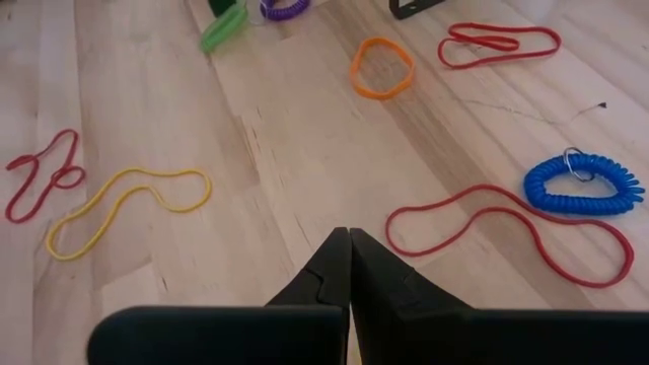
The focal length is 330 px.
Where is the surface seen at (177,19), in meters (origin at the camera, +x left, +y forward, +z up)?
(0.160, 0.362, 0.183)

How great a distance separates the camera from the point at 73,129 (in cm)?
31.0

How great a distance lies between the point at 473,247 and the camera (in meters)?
0.197

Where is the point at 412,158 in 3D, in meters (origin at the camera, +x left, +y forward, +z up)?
(-0.064, 0.232, 0.018)

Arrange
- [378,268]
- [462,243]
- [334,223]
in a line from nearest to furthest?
[378,268] → [462,243] → [334,223]

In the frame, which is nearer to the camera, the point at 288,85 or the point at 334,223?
the point at 334,223

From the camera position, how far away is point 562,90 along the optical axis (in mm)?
235

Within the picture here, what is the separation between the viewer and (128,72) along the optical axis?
334 mm

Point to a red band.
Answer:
(495, 206)

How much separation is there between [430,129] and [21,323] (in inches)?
12.64

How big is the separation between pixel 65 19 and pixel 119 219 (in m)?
0.322

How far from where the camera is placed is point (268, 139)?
0.262 m

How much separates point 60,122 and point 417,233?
348 mm

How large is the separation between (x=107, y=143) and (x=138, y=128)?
30 mm

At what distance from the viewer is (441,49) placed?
0.271m

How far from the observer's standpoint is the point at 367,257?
81 mm

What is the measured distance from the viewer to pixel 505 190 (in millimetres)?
209

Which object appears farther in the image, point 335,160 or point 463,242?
point 335,160

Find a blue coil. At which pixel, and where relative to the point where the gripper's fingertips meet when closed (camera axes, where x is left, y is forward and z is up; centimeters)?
[583, 183], offset (-15.1, 9.1, 1.9)
